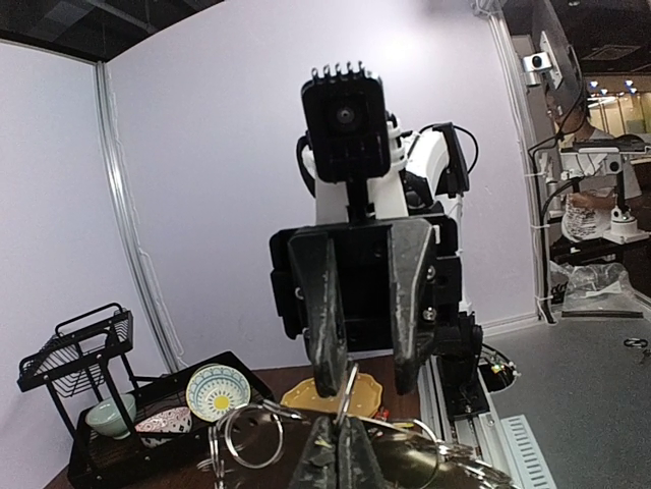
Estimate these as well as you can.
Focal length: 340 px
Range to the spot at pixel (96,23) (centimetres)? 202.3
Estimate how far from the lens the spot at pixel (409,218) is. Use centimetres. 17.9
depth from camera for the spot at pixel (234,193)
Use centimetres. 78.1
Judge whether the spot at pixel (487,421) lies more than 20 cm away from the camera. yes
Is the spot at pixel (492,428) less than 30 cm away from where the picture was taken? no
